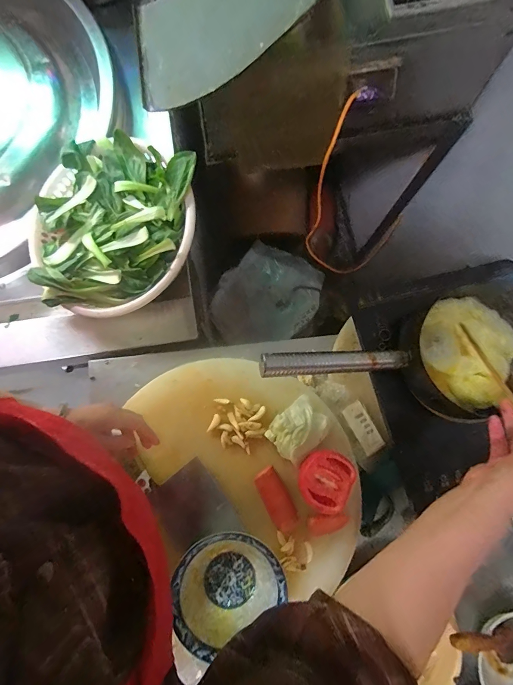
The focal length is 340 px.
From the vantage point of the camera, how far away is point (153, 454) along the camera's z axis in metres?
0.511

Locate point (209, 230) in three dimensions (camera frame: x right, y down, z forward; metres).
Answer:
(-0.151, -0.361, 1.093)

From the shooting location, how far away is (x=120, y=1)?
2.621ft

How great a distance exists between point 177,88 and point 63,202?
0.890ft

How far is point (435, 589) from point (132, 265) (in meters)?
0.551

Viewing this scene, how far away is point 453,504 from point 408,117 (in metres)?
0.682

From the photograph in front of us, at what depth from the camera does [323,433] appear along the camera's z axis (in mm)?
512

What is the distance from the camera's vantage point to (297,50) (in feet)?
1.685

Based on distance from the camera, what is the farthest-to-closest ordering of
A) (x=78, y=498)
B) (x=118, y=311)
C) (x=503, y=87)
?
1. (x=503, y=87)
2. (x=118, y=311)
3. (x=78, y=498)

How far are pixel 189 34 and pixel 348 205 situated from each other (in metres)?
1.046

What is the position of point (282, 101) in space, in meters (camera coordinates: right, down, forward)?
(0.044, -0.416, 0.582)

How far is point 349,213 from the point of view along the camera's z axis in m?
1.432

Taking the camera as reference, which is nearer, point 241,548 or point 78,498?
point 78,498

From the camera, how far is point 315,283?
44.07 inches

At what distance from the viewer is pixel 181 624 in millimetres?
434

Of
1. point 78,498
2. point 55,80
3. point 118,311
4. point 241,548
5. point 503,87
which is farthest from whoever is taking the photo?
point 55,80

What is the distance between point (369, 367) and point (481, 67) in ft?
1.826

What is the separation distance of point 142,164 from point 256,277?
565mm

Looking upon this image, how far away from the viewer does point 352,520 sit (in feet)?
1.669

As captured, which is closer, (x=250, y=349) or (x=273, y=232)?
(x=250, y=349)

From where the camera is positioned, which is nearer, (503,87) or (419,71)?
(419,71)

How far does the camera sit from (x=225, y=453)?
1.704 ft

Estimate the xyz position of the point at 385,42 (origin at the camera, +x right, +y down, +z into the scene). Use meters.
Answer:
(0.196, -0.456, 0.515)
